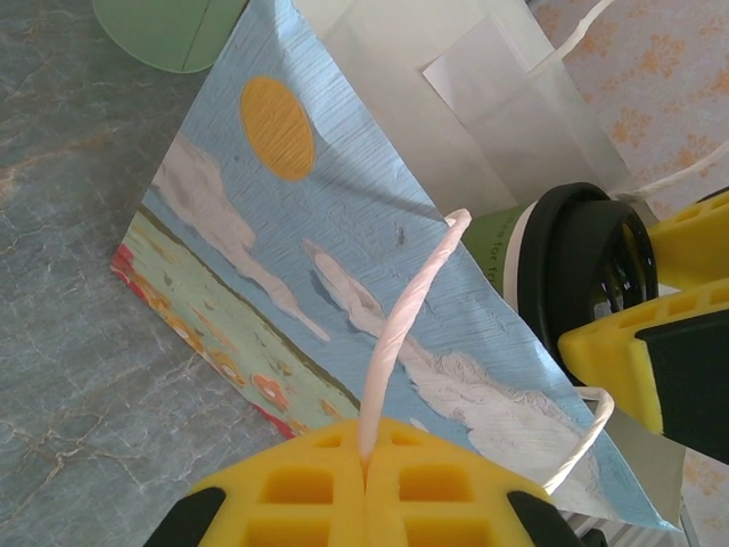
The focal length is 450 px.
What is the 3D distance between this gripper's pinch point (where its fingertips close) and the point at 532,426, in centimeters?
7.7

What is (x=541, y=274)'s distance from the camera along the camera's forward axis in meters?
0.157

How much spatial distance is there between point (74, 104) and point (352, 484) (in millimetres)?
369

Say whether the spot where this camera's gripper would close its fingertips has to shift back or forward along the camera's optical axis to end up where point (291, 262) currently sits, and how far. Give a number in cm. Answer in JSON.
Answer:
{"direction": "forward", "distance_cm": 7.0}

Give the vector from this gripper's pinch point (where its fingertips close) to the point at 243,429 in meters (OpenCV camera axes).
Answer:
(-0.089, 0.083, 0.246)

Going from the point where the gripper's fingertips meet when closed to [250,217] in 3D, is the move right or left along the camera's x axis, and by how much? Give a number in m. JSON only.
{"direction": "left", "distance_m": 0.040}

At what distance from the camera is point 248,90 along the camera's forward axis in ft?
0.391

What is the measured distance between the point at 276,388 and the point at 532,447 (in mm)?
165

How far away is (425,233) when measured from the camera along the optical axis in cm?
11.7

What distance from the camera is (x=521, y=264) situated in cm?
16.1

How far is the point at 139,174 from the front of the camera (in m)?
0.342

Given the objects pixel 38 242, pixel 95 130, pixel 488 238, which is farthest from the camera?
pixel 95 130

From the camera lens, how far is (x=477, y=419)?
16.0 centimetres

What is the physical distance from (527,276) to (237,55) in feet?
0.381

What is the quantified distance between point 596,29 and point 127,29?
2.066 feet

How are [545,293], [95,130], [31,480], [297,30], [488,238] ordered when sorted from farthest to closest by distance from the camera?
[95,130], [31,480], [488,238], [545,293], [297,30]

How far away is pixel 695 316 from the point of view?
121 millimetres

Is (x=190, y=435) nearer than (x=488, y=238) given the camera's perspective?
No

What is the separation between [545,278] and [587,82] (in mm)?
649

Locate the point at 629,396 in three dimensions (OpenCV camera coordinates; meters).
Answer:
(0.084, 0.038, 0.139)

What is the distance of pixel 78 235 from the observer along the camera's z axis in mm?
309

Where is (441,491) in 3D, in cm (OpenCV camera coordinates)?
(1.3, 3.5, 7.2)

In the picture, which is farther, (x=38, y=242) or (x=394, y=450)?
(x=38, y=242)

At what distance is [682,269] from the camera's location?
0.184 metres

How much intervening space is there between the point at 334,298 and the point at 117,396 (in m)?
0.219

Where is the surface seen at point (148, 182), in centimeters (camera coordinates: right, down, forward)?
(-16.3, -7.1, 34.4)

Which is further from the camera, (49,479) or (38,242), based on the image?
(38,242)
